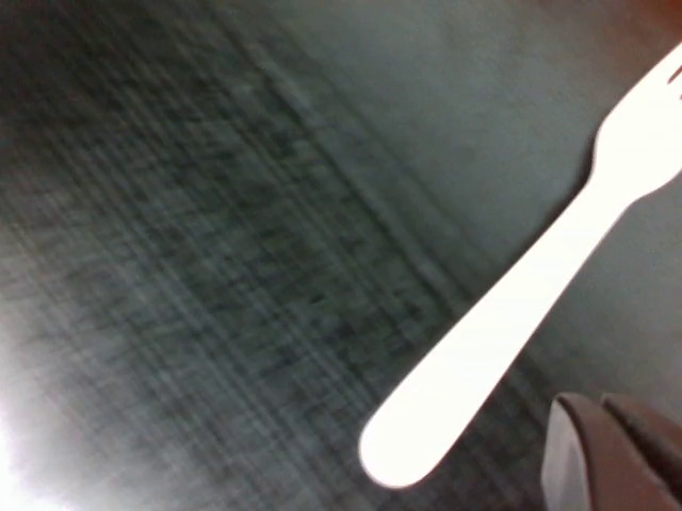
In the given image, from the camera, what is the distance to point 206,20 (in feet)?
0.669

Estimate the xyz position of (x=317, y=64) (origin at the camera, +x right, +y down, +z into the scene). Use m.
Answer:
(-0.007, -0.064, 0.203)

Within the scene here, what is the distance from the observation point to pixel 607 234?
0.660 ft

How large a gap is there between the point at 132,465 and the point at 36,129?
0.107 metres

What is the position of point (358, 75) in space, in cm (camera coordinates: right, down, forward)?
(0.6, -6.1, 20.3)

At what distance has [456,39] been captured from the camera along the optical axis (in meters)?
0.204

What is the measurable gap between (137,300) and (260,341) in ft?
0.130

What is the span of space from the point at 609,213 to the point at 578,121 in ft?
0.099

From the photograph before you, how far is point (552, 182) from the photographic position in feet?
0.662

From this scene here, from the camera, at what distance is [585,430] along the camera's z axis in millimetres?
100

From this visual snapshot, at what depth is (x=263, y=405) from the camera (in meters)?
0.198

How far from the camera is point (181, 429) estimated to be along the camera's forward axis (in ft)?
0.647

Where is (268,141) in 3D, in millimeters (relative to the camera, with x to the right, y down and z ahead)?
(-22, -40, 202)

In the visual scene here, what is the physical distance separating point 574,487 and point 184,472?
131 mm

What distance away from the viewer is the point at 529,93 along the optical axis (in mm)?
203

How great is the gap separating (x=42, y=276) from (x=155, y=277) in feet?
0.112

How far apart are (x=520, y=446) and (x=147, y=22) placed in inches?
6.89

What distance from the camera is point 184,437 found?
197 millimetres
